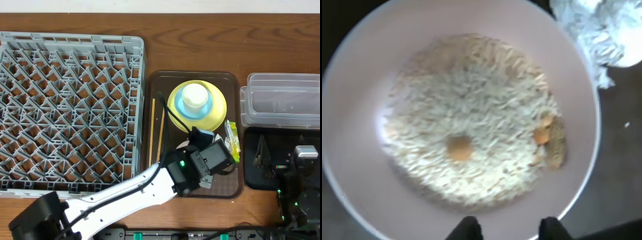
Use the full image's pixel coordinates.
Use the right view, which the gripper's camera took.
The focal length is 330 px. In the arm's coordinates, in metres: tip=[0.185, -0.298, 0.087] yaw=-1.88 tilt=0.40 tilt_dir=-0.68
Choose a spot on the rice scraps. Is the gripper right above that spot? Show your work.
Rice scraps: pixel (469, 120)
Spot straight below the gripper: (483, 173)
Offset right in the picture ≈ -0.007 m
Offset up in the picture ≈ 0.028 m
Picture right, in the arm's axes = (cos(yaw), sin(yaw)) = (cos(-1.88), sin(-1.88)) = (-0.304, -0.953)
Picture up, in the arm's axes = (-sin(yaw), cos(yaw)) = (0.953, -0.304)
Move = offset right · picture right + offset up · picture up = -0.007 · (-0.304, -0.953) + 0.028 · (0.953, -0.304) = (0.029, -0.002) m
Target = tip + move = (0.185, -0.298) + (0.029, -0.002) = (0.214, -0.300) m
Length of the move = √(0.029² + (-0.002)²) = 0.029 m
Lined up (within 0.02 m)? 0.029 ≥ 0.02, so no
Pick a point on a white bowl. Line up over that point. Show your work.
White bowl: pixel (348, 91)
Spot straight below the gripper: (483, 173)
Offset right in the picture ≈ -0.060 m
Offset up in the picture ≈ 0.043 m
Picture right, in the arm's axes = (cos(yaw), sin(yaw)) = (cos(-1.88), sin(-1.88)) = (-0.304, -0.953)
Picture up, in the arm's axes = (-sin(yaw), cos(yaw)) = (0.953, -0.304)
Move = offset right · picture right + offset up · picture up = -0.060 · (-0.304, -0.953) + 0.043 · (0.953, -0.304) = (0.059, 0.044) m
Target = tip + move = (0.185, -0.298) + (0.059, 0.044) = (0.244, -0.254) m
Length of the move = √(0.059² + 0.044²) = 0.074 m
Lined up to begin with (within 0.02 m)? 0.074 ≥ 0.02, so no
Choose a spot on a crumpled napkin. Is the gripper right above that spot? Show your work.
Crumpled napkin: pixel (603, 1)
Spot straight below the gripper: (483, 173)
Offset right in the picture ≈ 0.061 m
Offset up in the picture ≈ 0.090 m
Picture right, in the arm's axes = (cos(yaw), sin(yaw)) = (cos(-1.88), sin(-1.88)) = (-0.304, -0.953)
Picture up, in the arm's axes = (-sin(yaw), cos(yaw)) = (0.953, -0.304)
Move = offset right · picture right + offset up · picture up = 0.061 · (-0.304, -0.953) + 0.090 · (0.953, -0.304) = (0.067, -0.085) m
Target = tip + move = (0.185, -0.298) + (0.067, -0.085) = (0.252, -0.383) m
Length of the move = √(0.067² + (-0.085)²) = 0.108 m
Lined up (within 0.02 m)? 0.108 ≥ 0.02, so no
